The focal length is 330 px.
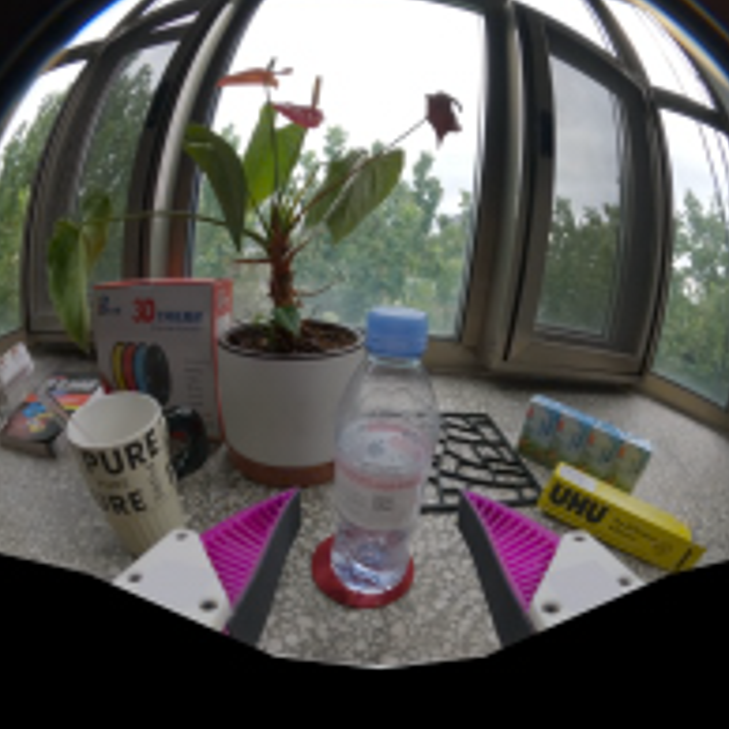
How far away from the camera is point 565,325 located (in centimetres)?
74.8

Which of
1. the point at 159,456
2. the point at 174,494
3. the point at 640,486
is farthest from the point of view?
the point at 640,486

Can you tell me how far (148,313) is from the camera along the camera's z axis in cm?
33.6

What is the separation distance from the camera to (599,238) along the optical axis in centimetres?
65.8

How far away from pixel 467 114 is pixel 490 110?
0.056 meters

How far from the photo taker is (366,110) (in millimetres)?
553

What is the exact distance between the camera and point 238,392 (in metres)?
0.308

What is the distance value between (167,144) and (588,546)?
2.604 ft

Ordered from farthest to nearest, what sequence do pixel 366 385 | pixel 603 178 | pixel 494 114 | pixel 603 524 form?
pixel 603 178, pixel 494 114, pixel 603 524, pixel 366 385

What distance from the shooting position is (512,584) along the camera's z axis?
0.239ft

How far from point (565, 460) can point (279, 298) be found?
428 mm

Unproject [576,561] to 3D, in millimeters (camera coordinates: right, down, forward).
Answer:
(66, 62, 72)

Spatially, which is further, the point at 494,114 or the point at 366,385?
the point at 494,114

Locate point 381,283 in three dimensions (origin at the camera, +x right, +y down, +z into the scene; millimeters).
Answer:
(36, -177, 706)

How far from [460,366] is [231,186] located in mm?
637

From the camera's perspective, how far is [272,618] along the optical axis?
186 millimetres

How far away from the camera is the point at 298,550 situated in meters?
0.260

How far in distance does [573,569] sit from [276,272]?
0.353m

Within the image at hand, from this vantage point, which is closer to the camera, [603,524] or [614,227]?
[603,524]

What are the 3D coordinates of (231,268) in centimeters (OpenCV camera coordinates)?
(-29.2, -20.9, 65.4)

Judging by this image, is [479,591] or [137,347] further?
[137,347]

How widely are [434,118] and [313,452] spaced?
38.9 centimetres

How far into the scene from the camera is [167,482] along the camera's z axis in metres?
0.217
